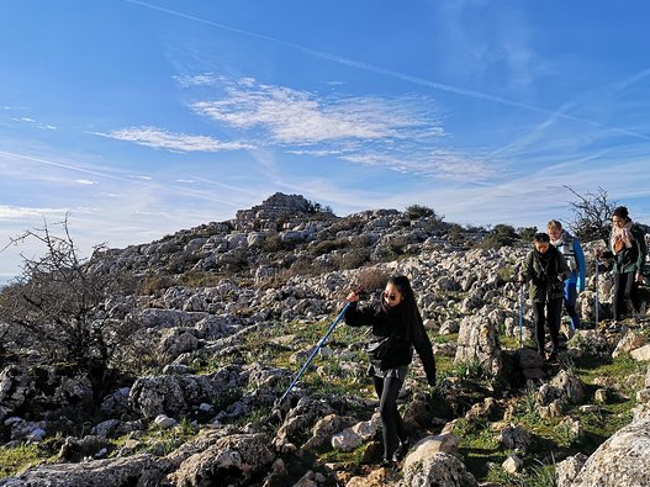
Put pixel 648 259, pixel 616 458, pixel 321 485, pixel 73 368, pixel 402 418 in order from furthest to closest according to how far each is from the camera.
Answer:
1. pixel 648 259
2. pixel 73 368
3. pixel 402 418
4. pixel 321 485
5. pixel 616 458

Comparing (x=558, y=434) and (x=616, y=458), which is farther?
(x=558, y=434)

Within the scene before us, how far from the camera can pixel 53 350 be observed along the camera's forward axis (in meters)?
9.24

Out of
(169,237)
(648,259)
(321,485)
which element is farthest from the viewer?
(169,237)

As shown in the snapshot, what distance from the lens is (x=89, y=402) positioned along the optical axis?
885cm

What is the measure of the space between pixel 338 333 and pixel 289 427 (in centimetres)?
594

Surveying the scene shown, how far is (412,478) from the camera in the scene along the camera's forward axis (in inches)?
161

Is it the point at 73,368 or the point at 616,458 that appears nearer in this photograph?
the point at 616,458

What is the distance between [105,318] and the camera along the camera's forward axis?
9609mm

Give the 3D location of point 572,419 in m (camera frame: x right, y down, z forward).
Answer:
(2.71, 1.93, 5.68)

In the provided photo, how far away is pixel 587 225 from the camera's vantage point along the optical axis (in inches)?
749

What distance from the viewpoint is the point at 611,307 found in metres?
10.1

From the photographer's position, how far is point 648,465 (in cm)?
284

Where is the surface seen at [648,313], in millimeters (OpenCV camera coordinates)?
(5955, 1299, 9517)

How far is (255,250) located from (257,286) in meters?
13.9

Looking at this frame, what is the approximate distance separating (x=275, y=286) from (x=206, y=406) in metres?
14.0

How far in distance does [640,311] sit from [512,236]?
2267cm

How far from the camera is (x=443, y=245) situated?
1140 inches

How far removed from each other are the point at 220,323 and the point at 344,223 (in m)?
27.1

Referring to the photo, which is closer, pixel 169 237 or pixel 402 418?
pixel 402 418

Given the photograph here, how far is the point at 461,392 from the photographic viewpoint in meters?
7.15

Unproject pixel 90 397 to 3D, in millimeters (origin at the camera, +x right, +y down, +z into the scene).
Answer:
(-3885, 2561, 8963)

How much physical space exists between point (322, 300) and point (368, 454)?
11.5 metres
